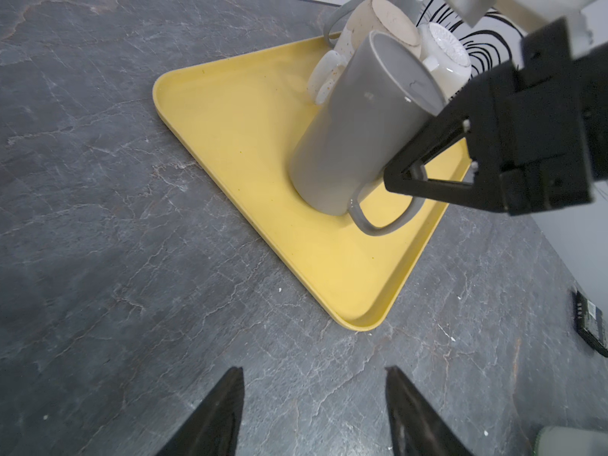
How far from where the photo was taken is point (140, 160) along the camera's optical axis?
20.1 centimetres

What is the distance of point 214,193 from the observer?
0.702 ft

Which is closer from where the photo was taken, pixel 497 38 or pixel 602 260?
pixel 602 260

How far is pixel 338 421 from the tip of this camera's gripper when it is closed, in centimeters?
12.0

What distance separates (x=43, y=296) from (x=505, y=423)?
0.384m

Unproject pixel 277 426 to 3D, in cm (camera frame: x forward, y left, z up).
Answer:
(16.6, 1.7, -12.2)

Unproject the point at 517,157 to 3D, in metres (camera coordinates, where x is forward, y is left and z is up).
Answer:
(0.109, -0.095, 0.029)

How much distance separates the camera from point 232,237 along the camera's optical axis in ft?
0.674

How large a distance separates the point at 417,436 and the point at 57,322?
0.185 meters

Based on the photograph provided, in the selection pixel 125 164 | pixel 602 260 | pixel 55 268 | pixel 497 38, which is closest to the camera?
pixel 55 268

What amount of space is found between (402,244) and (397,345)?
0.324ft

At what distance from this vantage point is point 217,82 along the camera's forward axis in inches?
10.15

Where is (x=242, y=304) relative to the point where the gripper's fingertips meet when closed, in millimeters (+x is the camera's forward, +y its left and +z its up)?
(95, 48, 0)

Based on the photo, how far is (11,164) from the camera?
16.8 centimetres

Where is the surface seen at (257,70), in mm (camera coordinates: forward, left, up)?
(287, 51, 162)

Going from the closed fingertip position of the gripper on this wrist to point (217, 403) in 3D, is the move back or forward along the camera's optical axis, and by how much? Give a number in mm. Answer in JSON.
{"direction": "back", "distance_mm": 20}

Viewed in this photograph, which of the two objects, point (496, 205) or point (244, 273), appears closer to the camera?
point (496, 205)

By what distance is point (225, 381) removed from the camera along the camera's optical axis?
8.4 centimetres

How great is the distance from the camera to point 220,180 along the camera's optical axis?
20.6 centimetres

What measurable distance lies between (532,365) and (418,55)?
35.6cm

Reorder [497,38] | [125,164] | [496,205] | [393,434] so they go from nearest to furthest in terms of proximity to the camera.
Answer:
[393,434], [496,205], [125,164], [497,38]

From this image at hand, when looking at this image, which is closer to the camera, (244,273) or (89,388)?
(89,388)

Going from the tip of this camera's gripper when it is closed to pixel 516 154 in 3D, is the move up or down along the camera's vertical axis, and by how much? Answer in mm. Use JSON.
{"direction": "up", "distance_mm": 83}

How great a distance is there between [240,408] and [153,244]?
131 millimetres

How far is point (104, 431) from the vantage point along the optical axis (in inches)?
5.37

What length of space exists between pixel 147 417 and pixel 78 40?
0.272 meters

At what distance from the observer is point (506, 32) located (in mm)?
438
